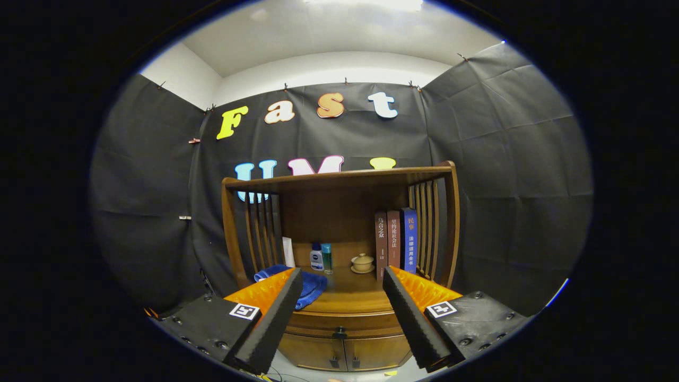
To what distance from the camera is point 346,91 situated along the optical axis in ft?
3.860

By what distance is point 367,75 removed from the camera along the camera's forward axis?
4.104 feet

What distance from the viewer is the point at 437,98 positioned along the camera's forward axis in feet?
3.329

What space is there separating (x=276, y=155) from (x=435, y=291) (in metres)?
1.172

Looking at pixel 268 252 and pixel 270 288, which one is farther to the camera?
pixel 268 252

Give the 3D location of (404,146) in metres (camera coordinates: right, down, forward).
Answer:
(0.427, -0.416, 1.110)

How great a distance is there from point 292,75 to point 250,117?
709 mm

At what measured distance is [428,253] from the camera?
444 millimetres

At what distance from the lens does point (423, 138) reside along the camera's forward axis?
1.123 m

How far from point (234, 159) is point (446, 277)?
136.8cm

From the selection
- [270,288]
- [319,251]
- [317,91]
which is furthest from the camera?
[317,91]

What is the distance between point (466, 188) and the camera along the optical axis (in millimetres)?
814

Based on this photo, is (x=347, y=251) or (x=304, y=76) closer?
(x=347, y=251)

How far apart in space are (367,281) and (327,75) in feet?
5.957

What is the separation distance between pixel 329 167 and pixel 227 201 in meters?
0.764

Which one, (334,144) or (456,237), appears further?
(334,144)

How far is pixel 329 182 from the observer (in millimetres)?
424

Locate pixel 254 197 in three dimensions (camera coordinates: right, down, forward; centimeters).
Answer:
(-28.8, -0.4, 51.2)

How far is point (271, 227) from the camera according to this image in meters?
0.597

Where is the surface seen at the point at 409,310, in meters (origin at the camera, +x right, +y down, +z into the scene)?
(0.036, 0.070, 0.070)

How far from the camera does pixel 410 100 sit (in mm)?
1180

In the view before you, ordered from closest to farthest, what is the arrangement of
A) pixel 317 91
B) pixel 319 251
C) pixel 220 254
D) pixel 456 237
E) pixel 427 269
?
pixel 456 237 < pixel 427 269 < pixel 319 251 < pixel 220 254 < pixel 317 91

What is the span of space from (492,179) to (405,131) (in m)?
0.733
